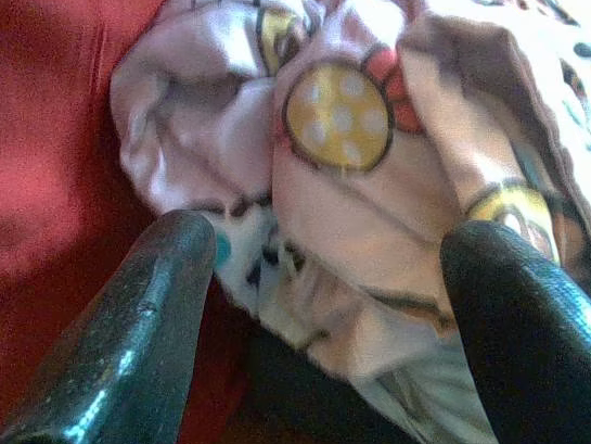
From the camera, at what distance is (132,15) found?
256 millimetres

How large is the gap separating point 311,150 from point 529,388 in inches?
8.17

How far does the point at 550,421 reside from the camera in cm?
6.5

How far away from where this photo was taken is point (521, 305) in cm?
7.2

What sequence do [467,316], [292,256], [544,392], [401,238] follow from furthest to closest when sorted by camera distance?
[292,256] → [401,238] → [467,316] → [544,392]

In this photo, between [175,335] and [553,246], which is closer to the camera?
[175,335]

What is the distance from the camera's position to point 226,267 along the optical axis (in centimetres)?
28.6

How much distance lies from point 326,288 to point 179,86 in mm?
167

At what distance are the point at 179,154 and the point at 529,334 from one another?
10.15 inches

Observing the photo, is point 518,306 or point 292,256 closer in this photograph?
point 518,306

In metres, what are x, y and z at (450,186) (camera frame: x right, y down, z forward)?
(0.080, -0.019, 0.227)

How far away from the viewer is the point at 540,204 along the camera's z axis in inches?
8.76

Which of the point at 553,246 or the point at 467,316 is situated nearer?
the point at 467,316

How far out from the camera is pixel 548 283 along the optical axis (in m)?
0.070

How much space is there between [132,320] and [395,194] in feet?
0.677

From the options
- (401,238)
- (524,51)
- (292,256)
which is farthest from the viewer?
(292,256)

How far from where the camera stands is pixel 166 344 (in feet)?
0.222

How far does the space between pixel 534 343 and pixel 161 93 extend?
274 millimetres

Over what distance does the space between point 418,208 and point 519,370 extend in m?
0.178

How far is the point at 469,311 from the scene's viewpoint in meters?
0.090

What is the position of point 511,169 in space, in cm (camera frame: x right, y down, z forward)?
(11.2, -2.7, 22.8)

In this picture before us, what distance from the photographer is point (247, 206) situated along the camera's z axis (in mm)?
283

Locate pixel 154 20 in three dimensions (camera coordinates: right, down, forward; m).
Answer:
(-0.092, -0.131, 0.281)
